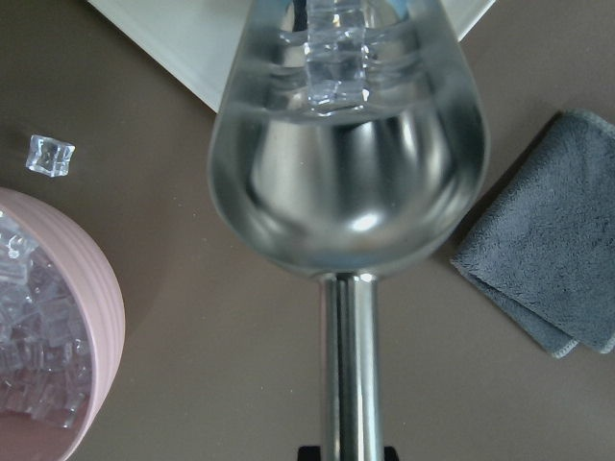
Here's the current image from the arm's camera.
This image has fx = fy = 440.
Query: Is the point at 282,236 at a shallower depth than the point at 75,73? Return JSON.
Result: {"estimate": true}
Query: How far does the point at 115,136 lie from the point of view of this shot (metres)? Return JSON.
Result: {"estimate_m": 0.317}
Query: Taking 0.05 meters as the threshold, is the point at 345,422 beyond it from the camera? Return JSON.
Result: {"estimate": true}
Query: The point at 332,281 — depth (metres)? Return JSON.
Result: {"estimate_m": 0.111}
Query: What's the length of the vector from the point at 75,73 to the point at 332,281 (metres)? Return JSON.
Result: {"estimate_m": 0.289}
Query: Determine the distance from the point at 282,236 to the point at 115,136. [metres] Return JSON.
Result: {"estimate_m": 0.242}
